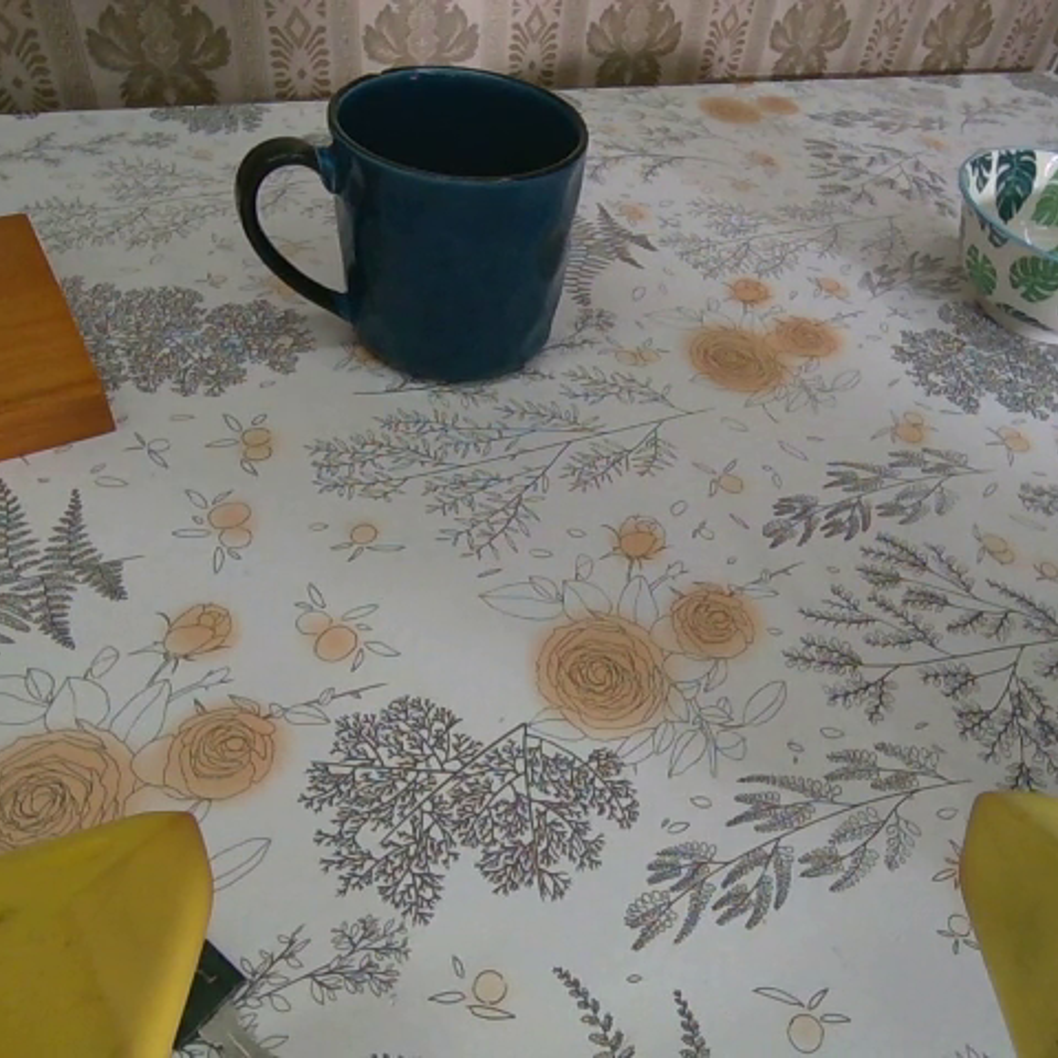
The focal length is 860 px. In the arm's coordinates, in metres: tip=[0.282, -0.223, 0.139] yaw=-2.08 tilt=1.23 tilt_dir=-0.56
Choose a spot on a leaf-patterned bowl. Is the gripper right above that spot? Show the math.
Leaf-patterned bowl: pixel (1052, 270)
Where the gripper would land: below the image
Offset right in the image ≈ 0.213 m
Offset up in the image ≈ 0.289 m
Image right, in the arm's axes = (cos(yaw), sin(yaw)) = (cos(-2.08), sin(-2.08)) = (-0.487, -0.873)
Image up, in the arm's axes = (-sin(yaw), cos(yaw)) = (0.873, -0.487)
Move = offset right * image right + offset up * image up = 0.213 * (-0.487, -0.873) + 0.289 * (0.873, -0.487) = (0.149, -0.327) m
Goal = tip + move = (0.282, -0.223) + (0.149, -0.327) = (0.431, -0.550) m
Length of the move = sqrt(0.149^2 + (-0.327)^2) = 0.359 m
Lined up (within 0.02 m)? 0.359 >= 0.02, so no
